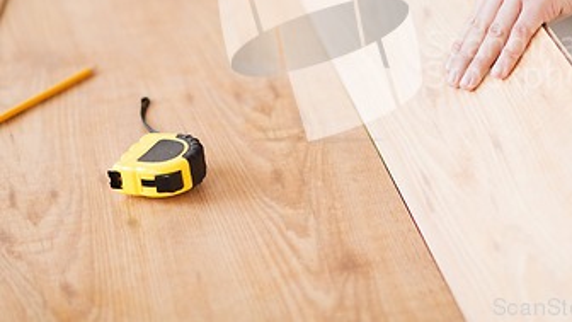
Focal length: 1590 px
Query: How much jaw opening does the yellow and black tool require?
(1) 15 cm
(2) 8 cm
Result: (2) 8 cm
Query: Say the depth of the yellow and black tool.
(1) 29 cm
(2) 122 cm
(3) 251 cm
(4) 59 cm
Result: (2) 122 cm
